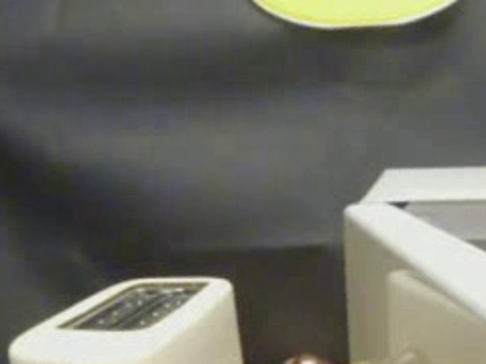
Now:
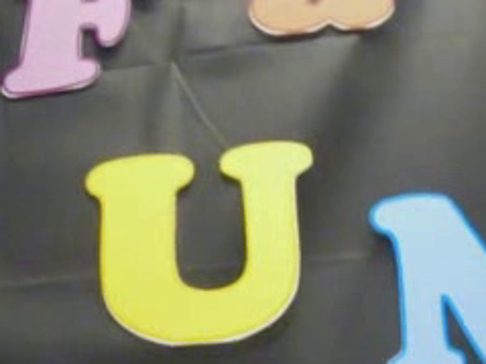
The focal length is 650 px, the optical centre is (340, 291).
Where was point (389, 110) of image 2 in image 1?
out of view
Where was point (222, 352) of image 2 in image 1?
[383, 42]
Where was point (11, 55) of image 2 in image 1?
out of view
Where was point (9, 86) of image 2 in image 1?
out of view
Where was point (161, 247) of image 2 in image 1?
out of view
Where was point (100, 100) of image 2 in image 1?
out of view
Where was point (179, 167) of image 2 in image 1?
out of view
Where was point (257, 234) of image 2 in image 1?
out of view
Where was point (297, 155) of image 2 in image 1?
out of view
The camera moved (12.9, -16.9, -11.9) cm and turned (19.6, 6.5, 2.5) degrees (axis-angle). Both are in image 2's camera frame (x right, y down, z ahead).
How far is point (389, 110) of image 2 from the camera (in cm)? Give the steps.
Same point in image 1: out of view, so can't triangulate
Estimated depth ≈ 102.2 cm
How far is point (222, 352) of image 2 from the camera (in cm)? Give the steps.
Same point in image 1: (383, 42)
Lens distortion: too large to triangulate
Estimated depth ≈ 93.8 cm
